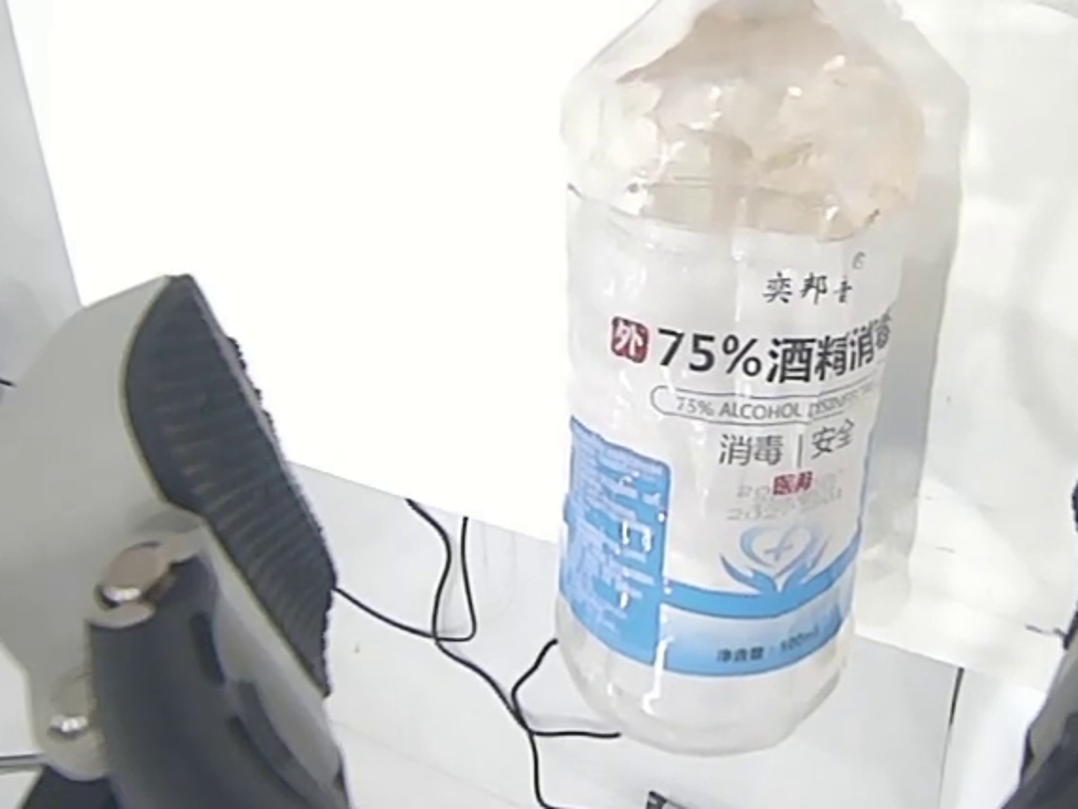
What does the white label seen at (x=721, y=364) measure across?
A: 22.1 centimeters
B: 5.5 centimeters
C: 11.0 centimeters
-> B
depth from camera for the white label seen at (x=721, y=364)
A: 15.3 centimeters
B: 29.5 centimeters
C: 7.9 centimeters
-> A
